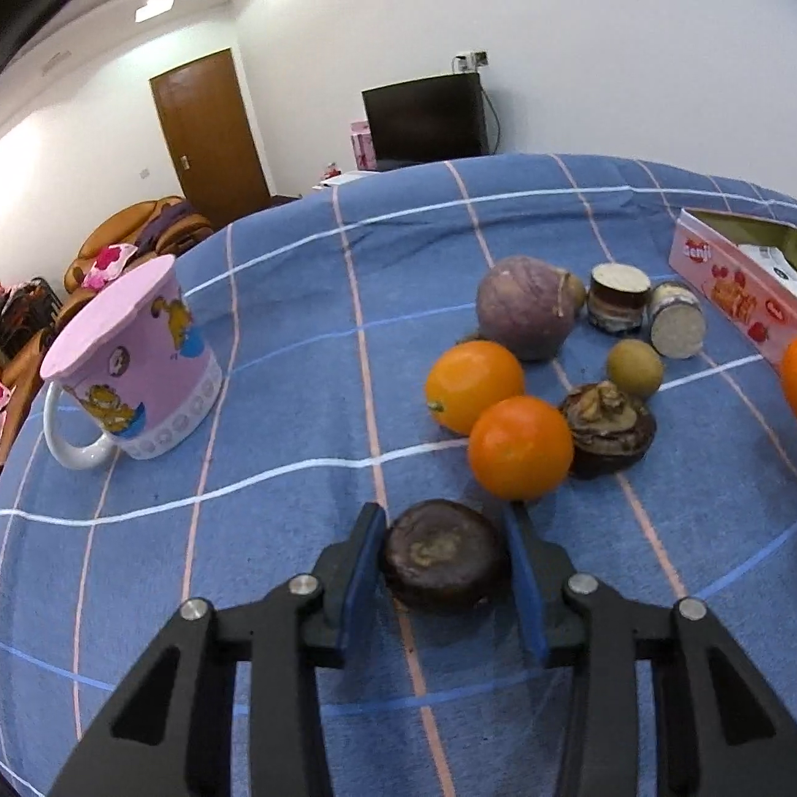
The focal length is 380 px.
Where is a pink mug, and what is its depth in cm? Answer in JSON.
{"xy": [134, 358], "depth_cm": 13.1}
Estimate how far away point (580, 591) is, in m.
0.07
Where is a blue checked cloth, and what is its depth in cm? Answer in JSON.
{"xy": [328, 303], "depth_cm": 22.5}
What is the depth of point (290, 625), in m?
0.06
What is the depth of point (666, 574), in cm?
10.4
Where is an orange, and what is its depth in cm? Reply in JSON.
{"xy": [519, 449], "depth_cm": 10.5}
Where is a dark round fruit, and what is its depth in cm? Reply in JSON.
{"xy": [444, 557], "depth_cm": 9.8}
